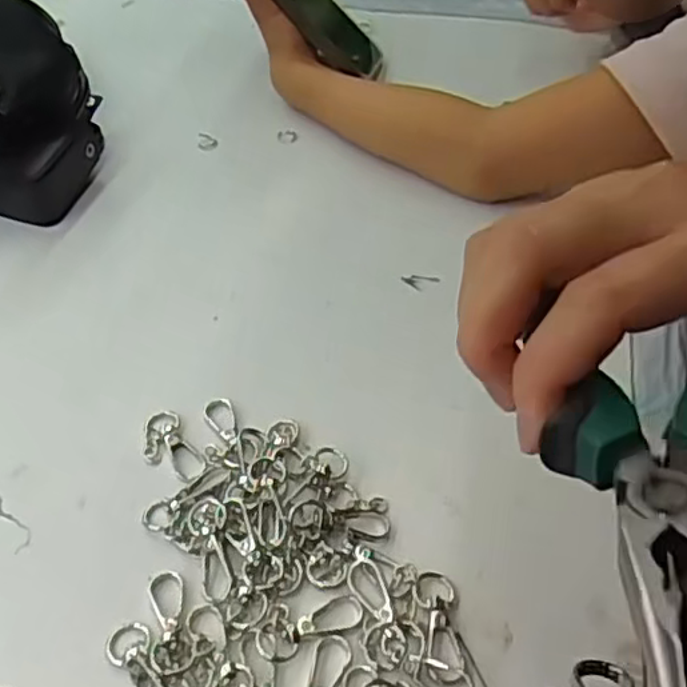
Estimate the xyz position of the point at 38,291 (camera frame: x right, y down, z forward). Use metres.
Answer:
(-0.165, -0.028, 0.403)

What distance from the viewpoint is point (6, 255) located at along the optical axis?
41.6 cm

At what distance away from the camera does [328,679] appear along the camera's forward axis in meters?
0.266

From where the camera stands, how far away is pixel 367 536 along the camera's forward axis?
30.0 centimetres

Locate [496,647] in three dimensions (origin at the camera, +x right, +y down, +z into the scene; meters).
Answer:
(0.054, 0.106, 0.277)

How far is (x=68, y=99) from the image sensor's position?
1.430ft

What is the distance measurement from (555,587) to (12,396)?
24.8cm

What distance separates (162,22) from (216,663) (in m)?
0.545

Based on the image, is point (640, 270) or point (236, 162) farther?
point (236, 162)

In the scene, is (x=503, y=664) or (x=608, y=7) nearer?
(x=503, y=664)

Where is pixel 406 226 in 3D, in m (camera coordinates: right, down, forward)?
(0.035, -0.067, 0.431)

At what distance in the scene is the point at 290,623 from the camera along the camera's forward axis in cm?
27.7

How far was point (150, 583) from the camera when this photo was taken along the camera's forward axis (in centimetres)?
28.8

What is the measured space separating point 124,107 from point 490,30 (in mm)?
310

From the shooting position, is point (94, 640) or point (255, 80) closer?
point (94, 640)

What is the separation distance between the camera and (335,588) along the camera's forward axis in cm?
28.7

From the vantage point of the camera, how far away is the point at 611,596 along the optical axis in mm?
283

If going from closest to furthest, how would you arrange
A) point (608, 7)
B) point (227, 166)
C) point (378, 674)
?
point (378, 674)
point (227, 166)
point (608, 7)

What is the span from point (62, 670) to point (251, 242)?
9.54 inches

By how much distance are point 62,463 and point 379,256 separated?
191mm

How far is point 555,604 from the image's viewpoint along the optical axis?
286mm

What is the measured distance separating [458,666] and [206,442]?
5.26 inches

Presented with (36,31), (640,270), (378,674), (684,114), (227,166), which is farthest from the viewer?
(227,166)
